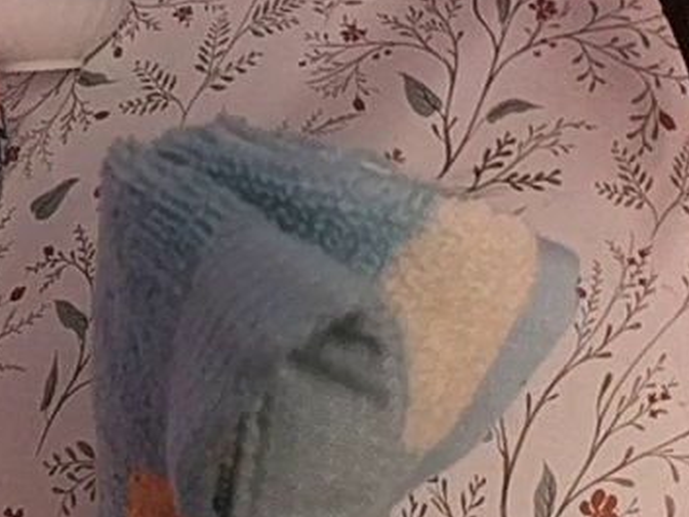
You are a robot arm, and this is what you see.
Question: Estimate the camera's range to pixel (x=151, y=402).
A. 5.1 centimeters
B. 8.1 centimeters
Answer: B.

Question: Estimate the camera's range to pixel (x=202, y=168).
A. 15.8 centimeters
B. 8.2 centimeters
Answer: B.

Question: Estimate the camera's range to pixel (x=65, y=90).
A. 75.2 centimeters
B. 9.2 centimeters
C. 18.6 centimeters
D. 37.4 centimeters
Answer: D.

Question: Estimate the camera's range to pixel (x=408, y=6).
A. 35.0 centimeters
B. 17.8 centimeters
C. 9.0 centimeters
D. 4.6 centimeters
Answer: A.

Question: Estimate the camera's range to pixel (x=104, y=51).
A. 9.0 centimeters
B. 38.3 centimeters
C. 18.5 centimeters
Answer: B.

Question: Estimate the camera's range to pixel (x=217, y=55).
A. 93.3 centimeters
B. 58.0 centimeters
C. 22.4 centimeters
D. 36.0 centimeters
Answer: D.

